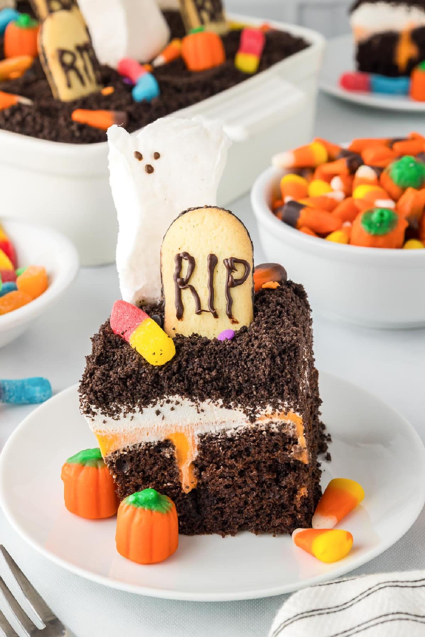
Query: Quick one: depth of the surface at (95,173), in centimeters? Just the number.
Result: 49.7
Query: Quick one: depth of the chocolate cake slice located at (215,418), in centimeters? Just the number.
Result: 35.7
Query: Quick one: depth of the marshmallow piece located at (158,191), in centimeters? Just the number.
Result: 37.1
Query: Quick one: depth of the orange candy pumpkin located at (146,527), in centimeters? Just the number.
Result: 34.4
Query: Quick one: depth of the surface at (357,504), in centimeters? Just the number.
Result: 36.2
